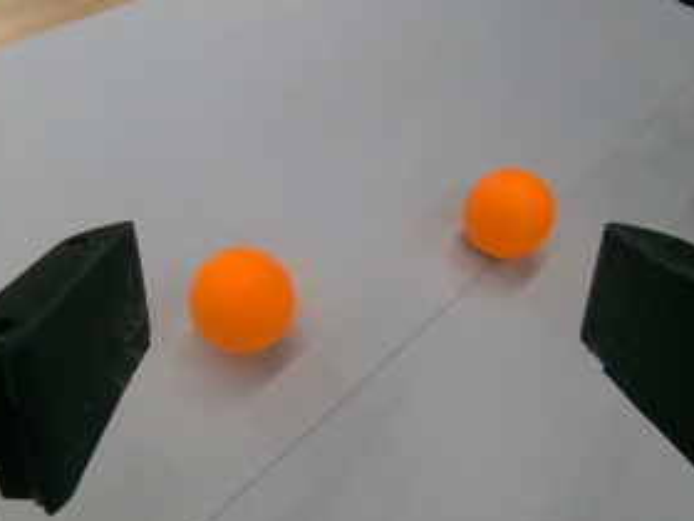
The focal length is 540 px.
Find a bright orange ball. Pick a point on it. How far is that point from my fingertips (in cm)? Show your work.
Where the fingertips would meet: pixel (355, 274), depth ≈ 10.8 cm
Bright orange ball: pixel (241, 293), depth ≈ 18.9 cm
Forward = object depth - fingertip depth = 18.9 - 10.8 = 8.1 cm
Right of the fingertips ≈ -3.6 cm
Down from the fingertips ≈ 0.3 cm
Distance = √(forward² + right² + down²) = √(8.1² + (-3.6)² + 0.3²) = 8.9 cm
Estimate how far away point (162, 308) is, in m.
0.22
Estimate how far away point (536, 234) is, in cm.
23.2
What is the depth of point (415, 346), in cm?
22.4
